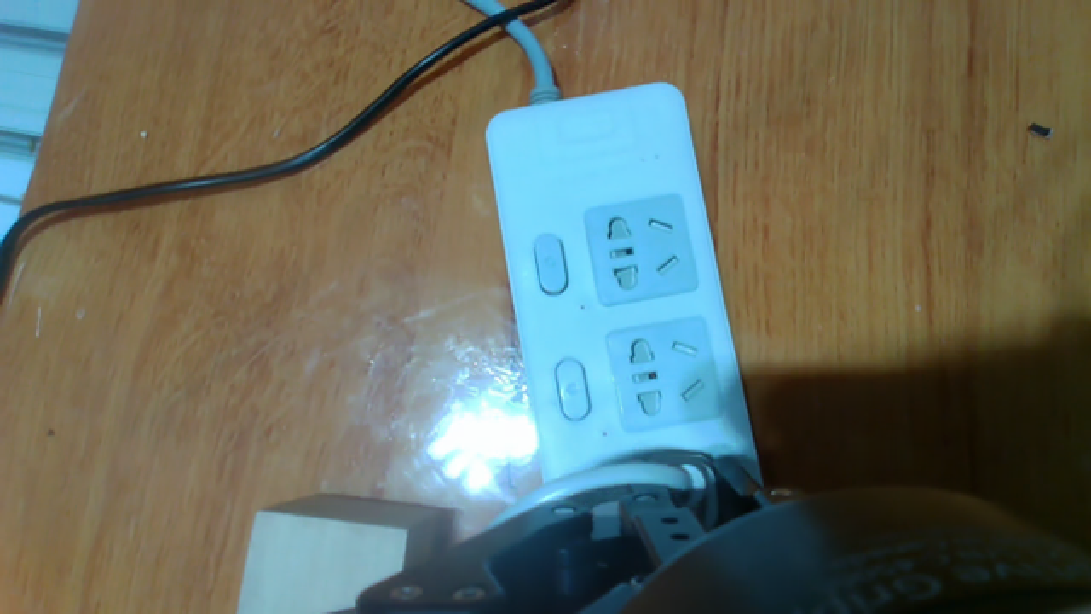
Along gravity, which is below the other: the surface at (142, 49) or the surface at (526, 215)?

the surface at (142, 49)

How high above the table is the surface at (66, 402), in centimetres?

around 0.0 cm

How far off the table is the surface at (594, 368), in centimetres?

around 3.3 cm

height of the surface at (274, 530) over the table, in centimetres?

around 4.9 cm

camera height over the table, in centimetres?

around 28.6 cm

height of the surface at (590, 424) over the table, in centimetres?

around 3.3 cm

